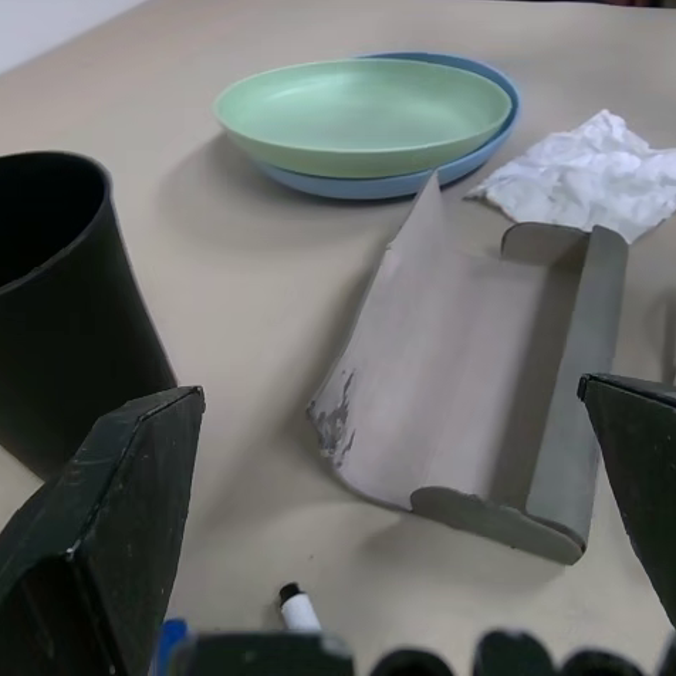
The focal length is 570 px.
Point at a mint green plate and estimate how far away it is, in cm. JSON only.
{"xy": [360, 118], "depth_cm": 41.4}
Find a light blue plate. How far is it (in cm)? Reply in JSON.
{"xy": [388, 186], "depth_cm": 32.0}
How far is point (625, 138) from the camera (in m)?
0.337
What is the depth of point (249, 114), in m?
0.394
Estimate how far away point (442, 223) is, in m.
0.284
